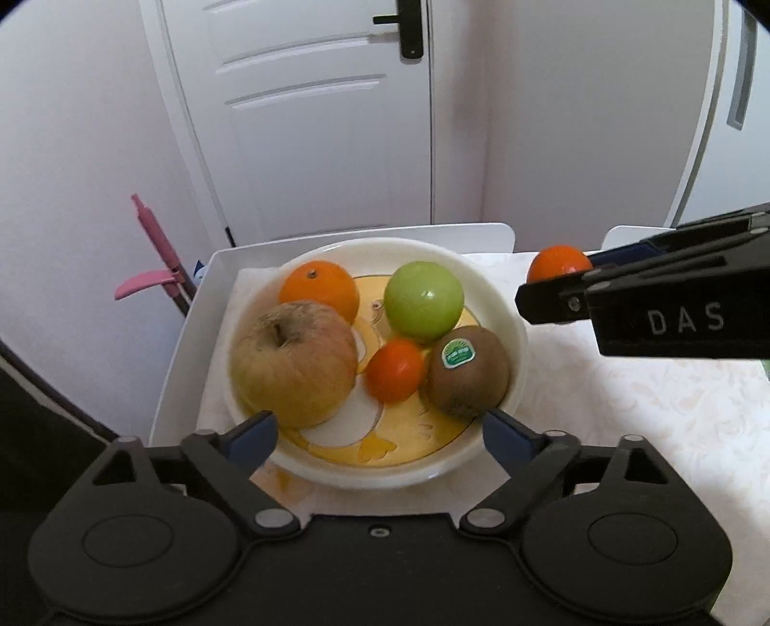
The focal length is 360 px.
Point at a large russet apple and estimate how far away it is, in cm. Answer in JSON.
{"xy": [292, 359], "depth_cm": 17.3}
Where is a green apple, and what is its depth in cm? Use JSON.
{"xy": [423, 301], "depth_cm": 22.1}
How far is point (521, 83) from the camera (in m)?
0.691
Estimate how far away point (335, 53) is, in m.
0.784
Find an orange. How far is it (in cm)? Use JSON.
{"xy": [322, 281], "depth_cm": 23.7}
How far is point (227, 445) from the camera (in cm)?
10.2
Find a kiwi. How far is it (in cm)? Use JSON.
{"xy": [469, 366], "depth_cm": 19.3}
